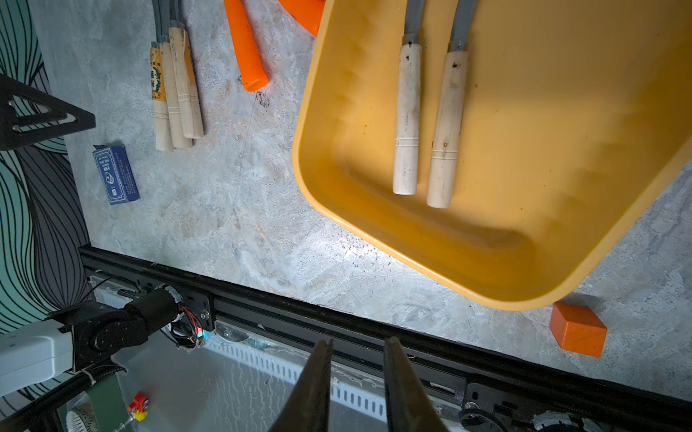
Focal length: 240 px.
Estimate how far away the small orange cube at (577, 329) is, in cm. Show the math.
Actual size ~ 4.0 cm
Endpoints: (573, 352), (582, 307)
Size in the image = sqrt((582 - 573)**2 + (352 - 307)**2) = 46 px
Depth = focal length * actual size / size in the image = 240 * 4.0 / 46 = 20.9 cm
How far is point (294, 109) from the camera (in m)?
0.298
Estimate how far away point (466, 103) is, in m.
0.228
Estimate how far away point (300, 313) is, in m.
0.370
